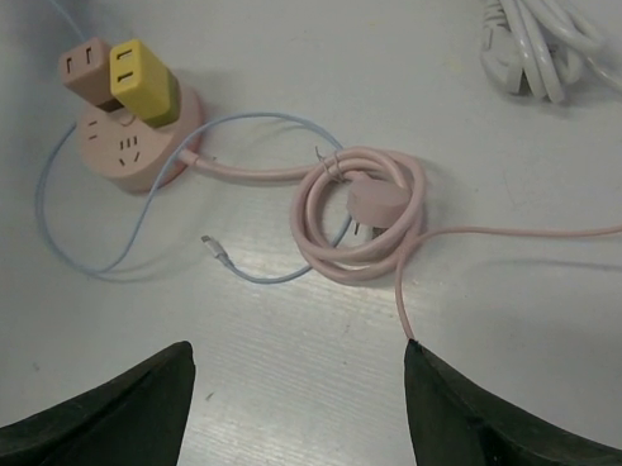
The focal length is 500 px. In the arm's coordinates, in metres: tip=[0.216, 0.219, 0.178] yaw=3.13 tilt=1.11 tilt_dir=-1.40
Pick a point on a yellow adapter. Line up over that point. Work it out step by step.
Yellow adapter: pixel (145, 85)
Spot straight below the gripper: (404, 378)
Offset right in the image ~ -0.152 m
Offset up in the image ~ 0.192 m
Image right, in the arm's axes = (cos(yaw), sin(yaw)) = (cos(3.13), sin(3.13)) = (-1.000, 0.012)
Image up, in the arm's axes = (-sin(yaw), cos(yaw)) = (-0.012, -1.000)
Move = offset right * image right + offset up * image up = -0.152 * (-1.000, 0.012) + 0.192 * (-0.012, -1.000) = (0.150, -0.194) m
New position = tip + move = (0.216, 0.219) + (0.150, -0.194) = (0.366, 0.025) m
Length of the move = sqrt(0.150**2 + (-0.194)**2) = 0.245 m
Already lined up (within 0.02 m)? 0.245 >= 0.02, so no
